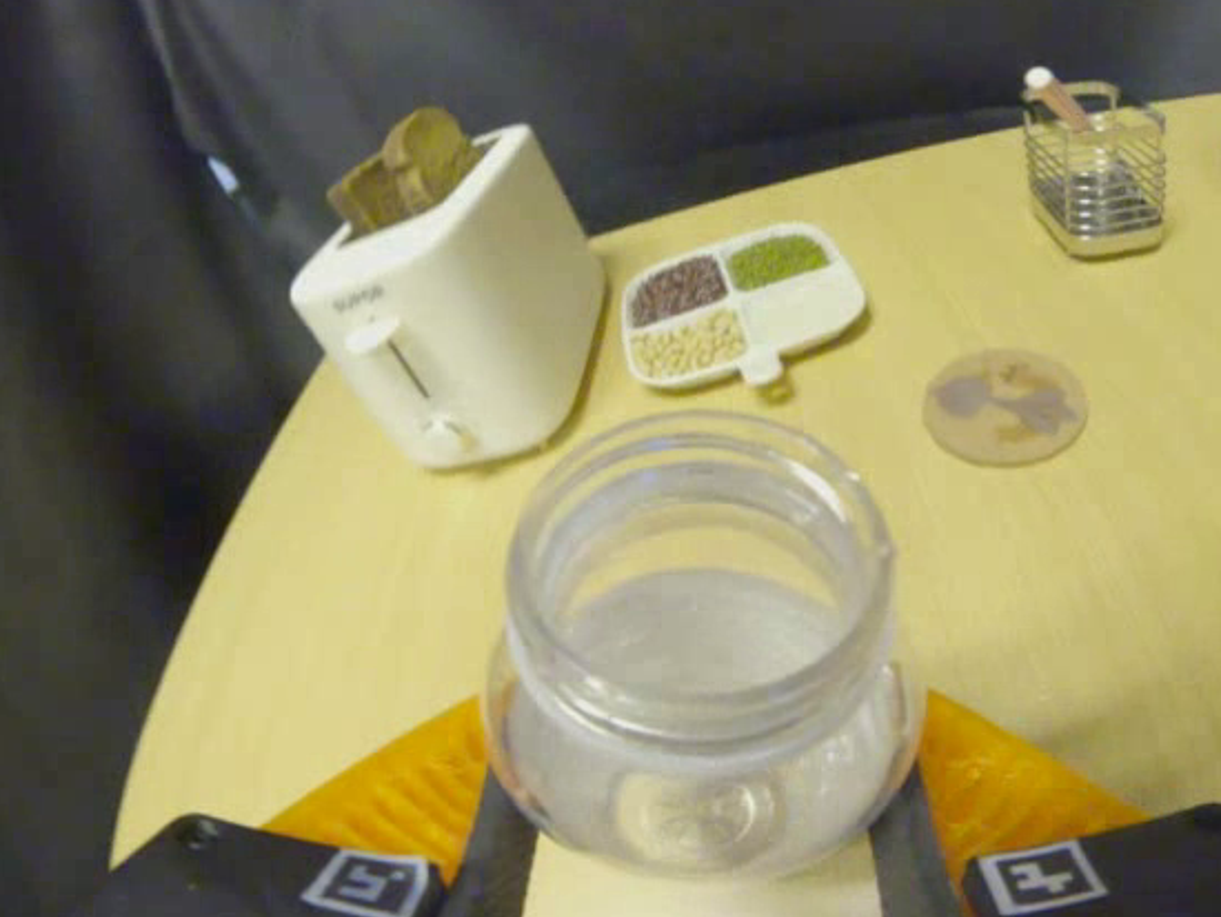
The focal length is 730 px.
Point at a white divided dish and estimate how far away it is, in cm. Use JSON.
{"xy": [742, 331], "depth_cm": 44.5}
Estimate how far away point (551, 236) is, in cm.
46.4
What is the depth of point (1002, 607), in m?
0.272
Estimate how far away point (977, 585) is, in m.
0.283
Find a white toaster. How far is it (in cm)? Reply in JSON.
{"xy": [445, 305], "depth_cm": 36.3}
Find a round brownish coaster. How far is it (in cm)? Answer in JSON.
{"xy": [1008, 409], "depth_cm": 34.7}
